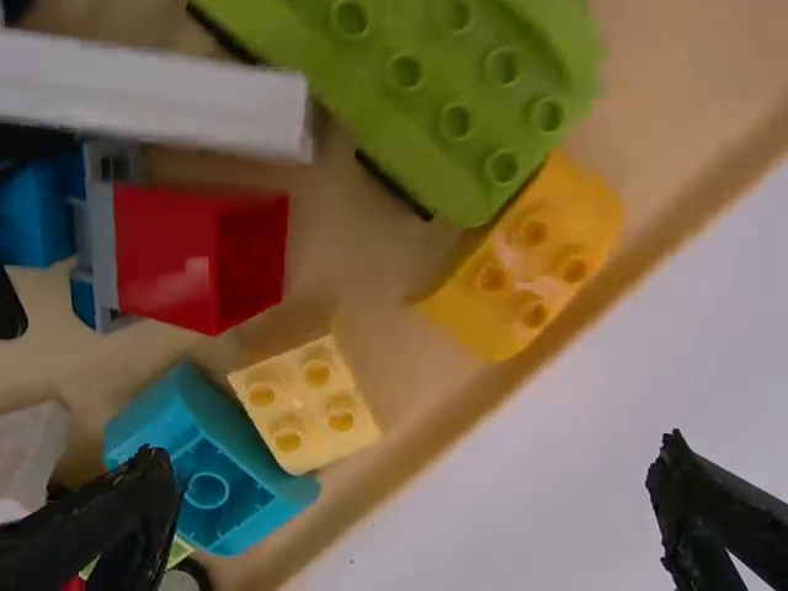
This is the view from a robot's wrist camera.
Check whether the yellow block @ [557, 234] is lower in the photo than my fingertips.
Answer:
no
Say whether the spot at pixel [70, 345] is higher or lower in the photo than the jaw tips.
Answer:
higher
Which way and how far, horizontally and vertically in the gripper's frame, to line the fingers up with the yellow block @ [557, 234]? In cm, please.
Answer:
right by 4.2cm; up by 3.0cm
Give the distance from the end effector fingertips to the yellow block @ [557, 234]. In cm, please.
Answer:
roughly 7.9cm
